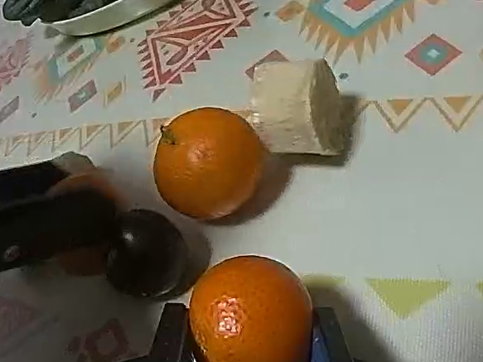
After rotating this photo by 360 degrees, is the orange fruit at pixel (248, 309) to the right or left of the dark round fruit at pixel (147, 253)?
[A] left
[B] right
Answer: B
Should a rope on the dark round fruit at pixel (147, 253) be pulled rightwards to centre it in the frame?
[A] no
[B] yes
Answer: B
